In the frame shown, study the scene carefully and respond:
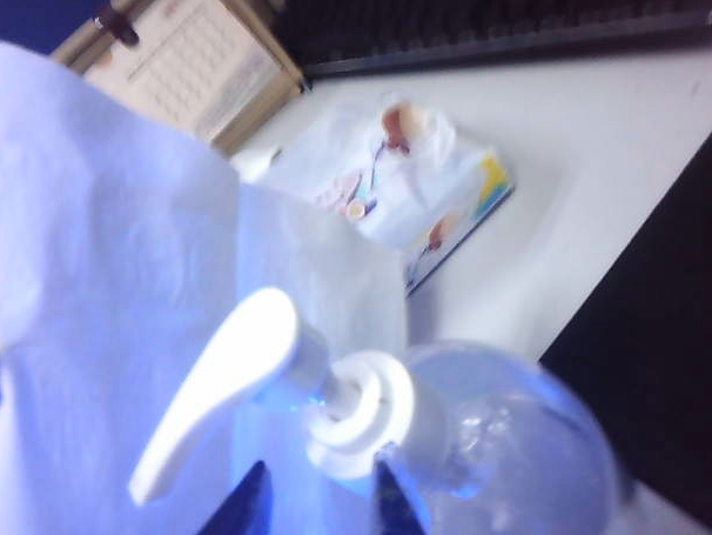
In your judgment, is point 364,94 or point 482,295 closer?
point 482,295

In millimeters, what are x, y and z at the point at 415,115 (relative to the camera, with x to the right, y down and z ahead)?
(32, -82, 286)

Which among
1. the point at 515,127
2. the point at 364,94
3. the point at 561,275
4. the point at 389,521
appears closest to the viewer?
the point at 389,521

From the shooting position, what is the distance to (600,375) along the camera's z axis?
0.218 m

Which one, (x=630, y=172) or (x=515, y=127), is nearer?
(x=630, y=172)

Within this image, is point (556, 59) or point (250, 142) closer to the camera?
point (556, 59)

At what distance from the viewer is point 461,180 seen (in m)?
0.277

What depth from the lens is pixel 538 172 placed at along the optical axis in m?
0.300

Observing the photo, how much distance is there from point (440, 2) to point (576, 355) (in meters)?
0.281

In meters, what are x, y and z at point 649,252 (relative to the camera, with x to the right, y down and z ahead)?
(0.131, -0.007, 0.237)

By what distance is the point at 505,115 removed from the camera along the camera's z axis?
343mm

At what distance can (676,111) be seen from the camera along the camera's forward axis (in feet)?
0.895

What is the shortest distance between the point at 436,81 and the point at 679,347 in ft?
0.894

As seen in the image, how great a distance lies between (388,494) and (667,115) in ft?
0.887

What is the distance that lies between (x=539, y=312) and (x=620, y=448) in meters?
0.070

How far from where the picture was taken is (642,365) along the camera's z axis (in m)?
0.212

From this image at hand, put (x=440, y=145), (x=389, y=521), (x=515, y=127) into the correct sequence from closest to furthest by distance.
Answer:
(x=389, y=521) < (x=440, y=145) < (x=515, y=127)

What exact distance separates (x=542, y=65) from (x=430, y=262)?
0.542ft

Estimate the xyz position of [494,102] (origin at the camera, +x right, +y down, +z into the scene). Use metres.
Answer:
(0.093, -0.110, 0.355)

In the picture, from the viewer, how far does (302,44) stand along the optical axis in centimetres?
49.6

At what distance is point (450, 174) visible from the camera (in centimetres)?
27.7

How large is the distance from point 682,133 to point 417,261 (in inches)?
5.76

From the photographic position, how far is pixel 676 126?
268 mm
